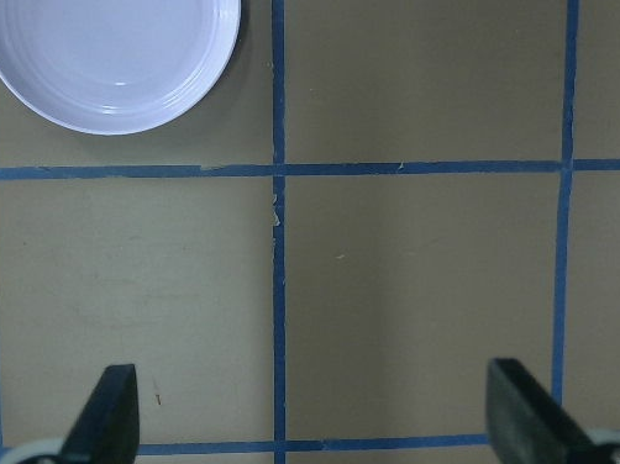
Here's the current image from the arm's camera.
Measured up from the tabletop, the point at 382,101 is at 0.000 m.
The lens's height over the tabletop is 0.475 m.
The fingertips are 0.321 m off the tabletop.
